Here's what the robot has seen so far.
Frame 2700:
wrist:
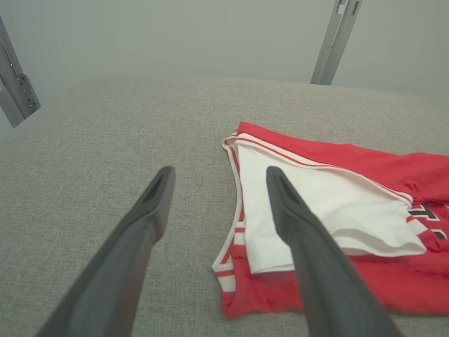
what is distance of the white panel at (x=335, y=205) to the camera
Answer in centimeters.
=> 18.6
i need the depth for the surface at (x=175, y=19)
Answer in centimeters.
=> 62.6
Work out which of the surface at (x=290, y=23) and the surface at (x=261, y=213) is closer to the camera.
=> surface at (x=261, y=213)
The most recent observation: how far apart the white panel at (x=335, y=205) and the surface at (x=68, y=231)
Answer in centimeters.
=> 21.7
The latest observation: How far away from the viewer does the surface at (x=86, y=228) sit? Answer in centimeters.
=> 18.0
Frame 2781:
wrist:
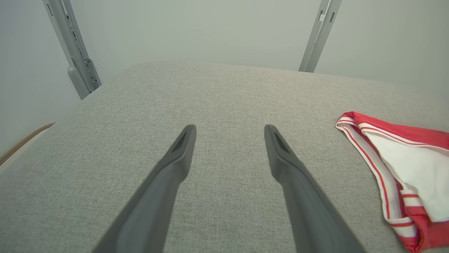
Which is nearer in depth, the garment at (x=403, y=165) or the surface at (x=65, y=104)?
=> garment at (x=403, y=165)
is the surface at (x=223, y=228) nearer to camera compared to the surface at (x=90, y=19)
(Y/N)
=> Y
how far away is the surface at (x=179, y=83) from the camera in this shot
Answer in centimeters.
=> 35.4
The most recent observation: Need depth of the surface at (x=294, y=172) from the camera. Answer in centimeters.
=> 7.2
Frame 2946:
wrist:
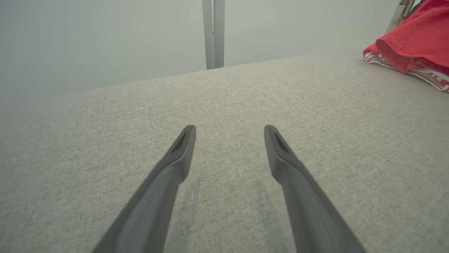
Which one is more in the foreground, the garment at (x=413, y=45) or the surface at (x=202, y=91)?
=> surface at (x=202, y=91)
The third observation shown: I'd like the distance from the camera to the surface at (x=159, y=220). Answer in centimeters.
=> 6.1
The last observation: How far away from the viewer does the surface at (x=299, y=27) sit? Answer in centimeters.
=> 70.9
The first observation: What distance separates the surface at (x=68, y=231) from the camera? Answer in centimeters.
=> 17.7
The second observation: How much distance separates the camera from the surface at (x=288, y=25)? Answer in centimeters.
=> 66.9
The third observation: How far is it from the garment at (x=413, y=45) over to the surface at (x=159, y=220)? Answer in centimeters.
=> 47.5
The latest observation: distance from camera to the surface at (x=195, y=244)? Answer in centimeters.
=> 9.6
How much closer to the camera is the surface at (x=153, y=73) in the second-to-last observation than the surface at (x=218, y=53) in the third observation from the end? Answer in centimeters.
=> 29.7
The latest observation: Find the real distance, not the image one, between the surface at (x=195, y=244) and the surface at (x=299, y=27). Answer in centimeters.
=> 83.7
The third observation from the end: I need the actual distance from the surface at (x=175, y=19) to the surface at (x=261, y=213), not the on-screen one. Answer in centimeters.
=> 66.9
